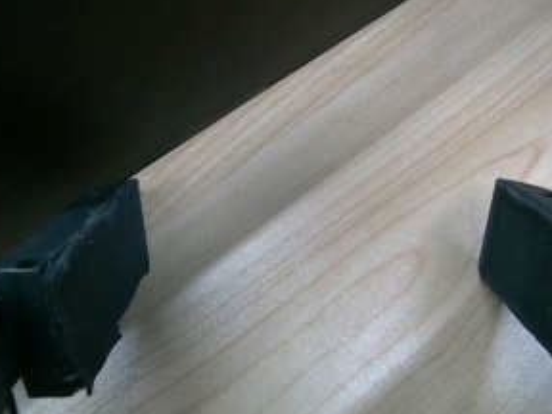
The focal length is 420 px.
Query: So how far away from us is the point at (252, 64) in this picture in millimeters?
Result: 109
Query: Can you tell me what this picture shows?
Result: It shows a close view of a light surface with a wood-grain pattern, with a dark gripper finger on either side, nothing held between them, and a dark area in the upper left.
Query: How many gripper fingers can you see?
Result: There are two gripper fingers, one on each side.
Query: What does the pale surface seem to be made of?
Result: It seems to be made of wood, or a laminate with a wood-grain pattern.
